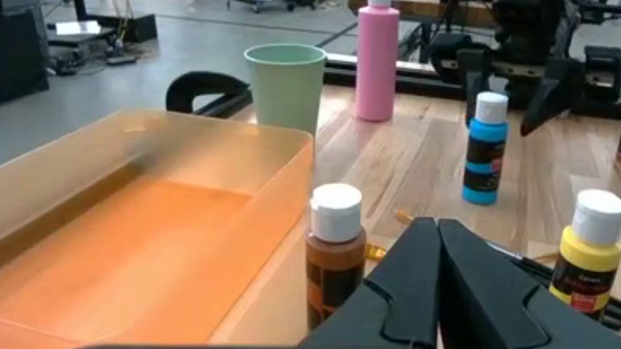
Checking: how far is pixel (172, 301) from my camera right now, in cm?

27.7 centimeters.

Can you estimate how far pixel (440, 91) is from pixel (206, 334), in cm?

It comes to 51.8 centimeters.

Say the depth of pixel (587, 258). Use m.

0.270 meters.

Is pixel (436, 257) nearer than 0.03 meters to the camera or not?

Nope.

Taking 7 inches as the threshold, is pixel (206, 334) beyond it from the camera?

Yep.

